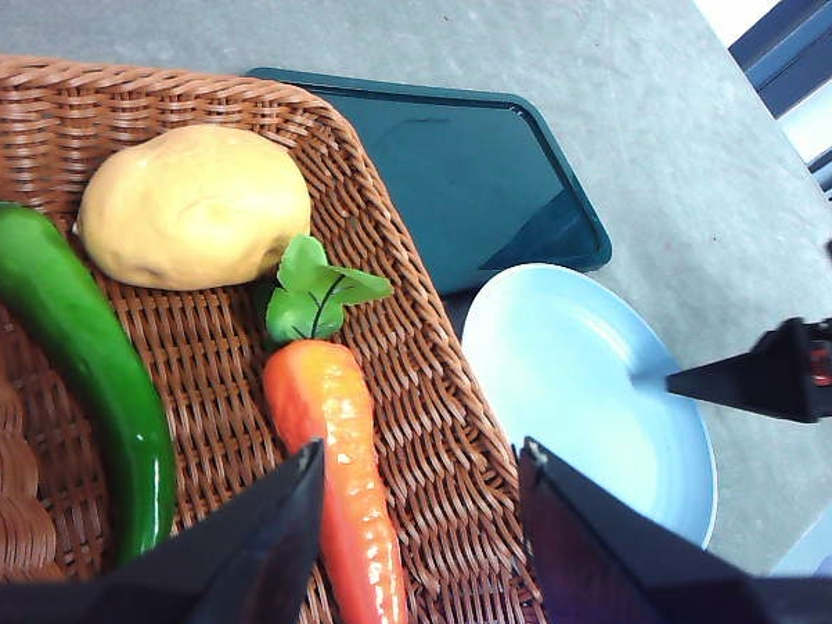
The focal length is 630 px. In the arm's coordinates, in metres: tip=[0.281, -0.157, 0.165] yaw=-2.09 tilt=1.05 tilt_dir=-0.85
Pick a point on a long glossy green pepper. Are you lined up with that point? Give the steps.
Long glossy green pepper: at (87, 367)
Spot straight below the gripper: (226, 600)
Offset right in the picture ≈ -0.070 m
Offset up in the picture ≈ 0.062 m
Picture right, in the arm's axes = (cos(yaw), sin(yaw)) = (cos(-2.09), sin(-2.09)) = (-0.496, -0.868)
Picture up, in the arm's axes = (-sin(yaw), cos(yaw)) = (0.868, -0.496)
Move = offset right × picture right + offset up × picture up = -0.070 × (-0.496, -0.868) + 0.062 × (0.868, -0.496) = (0.089, 0.030) m
Target = tip + move = (0.281, -0.157) + (0.089, 0.030) = (0.370, -0.127) m
Distance to move = √(0.089² + 0.030²) = 0.094 m
Lined up (within 0.02 m)? 0.094 ≥ 0.02, so no
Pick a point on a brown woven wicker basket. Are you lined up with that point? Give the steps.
Brown woven wicker basket: at (439, 417)
Spot straight below the gripper: (226, 600)
Offset right in the picture ≈ 0.068 m
Offset up in the picture ≈ 0.073 m
Picture right, in the arm's axes = (cos(yaw), sin(yaw)) = (cos(-2.09), sin(-2.09)) = (-0.496, -0.868)
Picture up, in the arm's axes = (-sin(yaw), cos(yaw)) = (0.868, -0.496)
Move = offset right × picture right + offset up × picture up = 0.068 × (-0.496, -0.868) + 0.073 × (0.868, -0.496) = (0.030, -0.095) m
Target = tip + move = (0.281, -0.157) + (0.030, -0.095) = (0.311, -0.252) m
Distance to move = √(0.030² + (-0.095)²) = 0.100 m
Lined up (within 0.02 m)? 0.100 ≥ 0.02, so no
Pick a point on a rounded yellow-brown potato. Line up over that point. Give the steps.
Rounded yellow-brown potato: at (195, 205)
Spot straight below the gripper: (226, 600)
Offset right in the picture ≈ -0.053 m
Offset up in the picture ≈ 0.123 m
Picture right, in the arm's axes = (cos(yaw), sin(yaw)) = (cos(-2.09), sin(-2.09)) = (-0.496, -0.868)
Picture up, in the arm's axes = (-sin(yaw), cos(yaw)) = (0.868, -0.496)
Move = offset right × picture right + offset up × picture up = -0.053 × (-0.496, -0.868) + 0.123 × (0.868, -0.496) = (0.133, -0.015) m
Target = tip + move = (0.281, -0.157) + (0.133, -0.015) = (0.414, -0.172) m
Distance to move = √(0.133² + (-0.015)²) = 0.134 m
Already lined up (within 0.02 m)? 0.134 ≥ 0.02, so no
